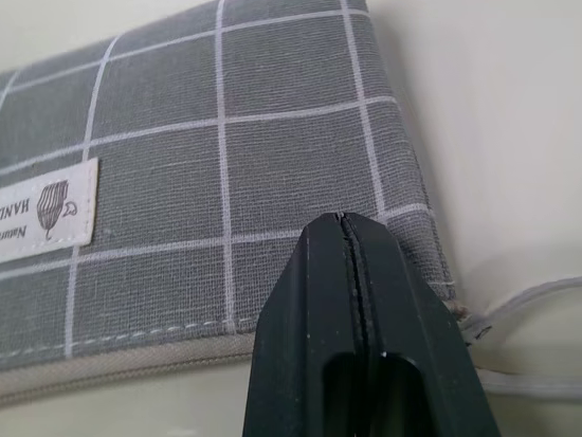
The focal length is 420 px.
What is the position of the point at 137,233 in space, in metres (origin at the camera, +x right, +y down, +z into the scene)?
(-0.039, 0.004, 0.107)

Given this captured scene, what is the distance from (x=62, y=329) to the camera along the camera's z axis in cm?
10.2

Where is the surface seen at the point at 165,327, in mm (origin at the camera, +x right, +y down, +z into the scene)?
(-29, 25, 97)

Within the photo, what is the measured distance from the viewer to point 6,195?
0.13 metres

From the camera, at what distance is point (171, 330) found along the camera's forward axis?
0.10 meters

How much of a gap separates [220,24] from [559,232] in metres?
0.11

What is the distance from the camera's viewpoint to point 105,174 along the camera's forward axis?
11.8 centimetres

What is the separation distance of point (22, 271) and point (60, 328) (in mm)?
22

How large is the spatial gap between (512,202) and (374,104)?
4.3cm

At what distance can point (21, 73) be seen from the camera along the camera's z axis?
0.15 m

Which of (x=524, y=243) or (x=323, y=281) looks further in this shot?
(x=524, y=243)

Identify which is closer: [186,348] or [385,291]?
[385,291]

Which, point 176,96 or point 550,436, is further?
point 176,96

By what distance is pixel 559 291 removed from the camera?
91mm

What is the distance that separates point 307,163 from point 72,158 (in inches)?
2.84

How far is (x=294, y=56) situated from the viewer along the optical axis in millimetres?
119

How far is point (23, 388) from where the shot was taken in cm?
10.5

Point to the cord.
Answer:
[535, 293]
